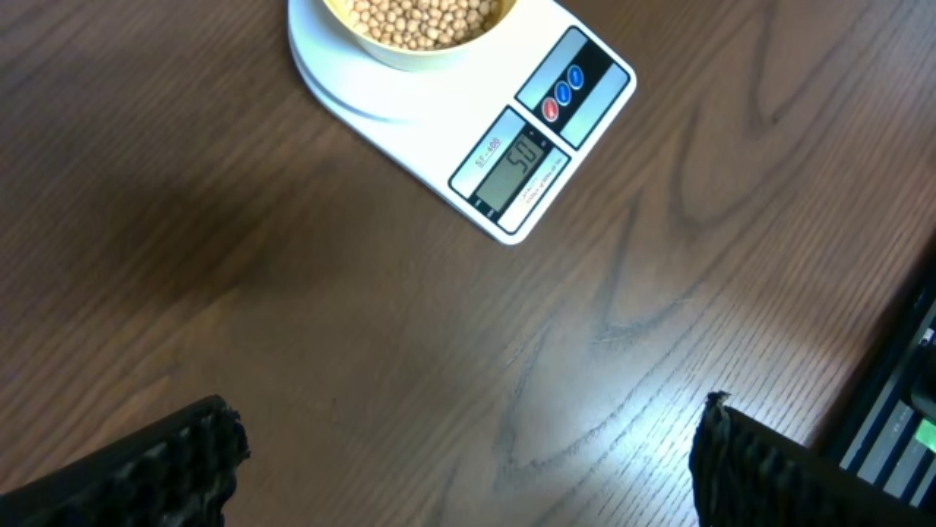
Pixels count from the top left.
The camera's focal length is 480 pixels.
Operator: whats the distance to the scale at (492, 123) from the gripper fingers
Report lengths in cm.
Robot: Around 24.7 cm, I'd say.
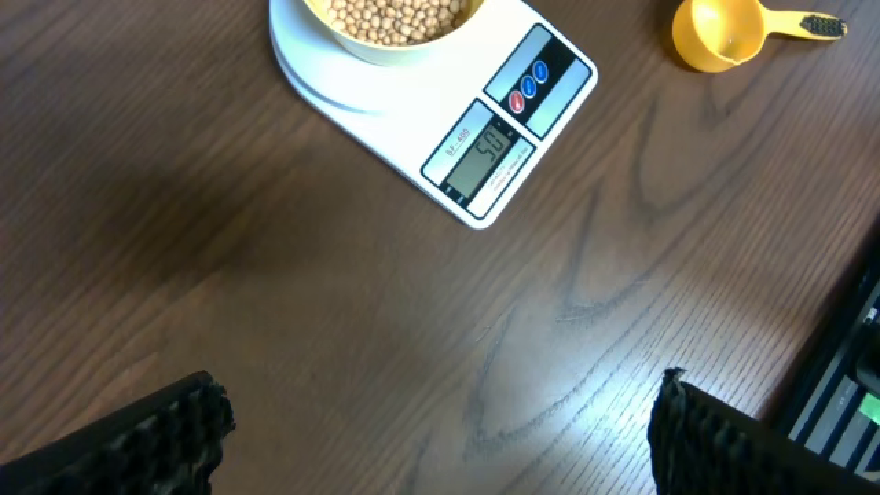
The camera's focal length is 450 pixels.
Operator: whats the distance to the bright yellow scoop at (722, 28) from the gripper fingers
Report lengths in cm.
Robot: Around 38.1 cm, I'd say.
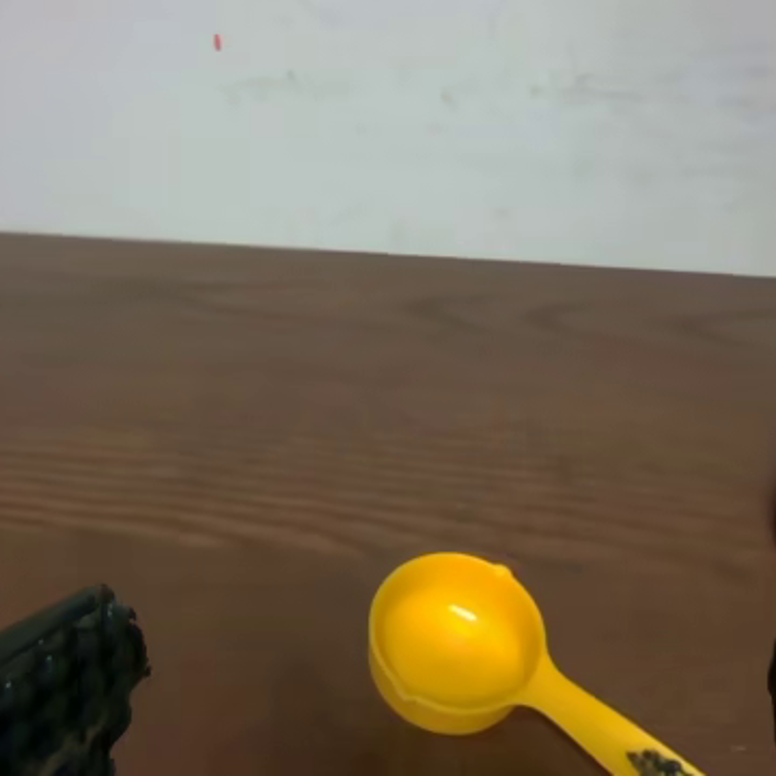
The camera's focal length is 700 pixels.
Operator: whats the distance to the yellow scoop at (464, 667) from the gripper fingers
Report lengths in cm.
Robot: Around 18.4 cm, I'd say.
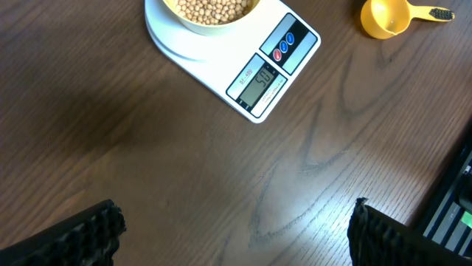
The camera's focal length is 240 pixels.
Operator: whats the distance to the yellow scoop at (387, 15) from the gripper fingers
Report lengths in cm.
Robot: Around 38.1 cm, I'd say.
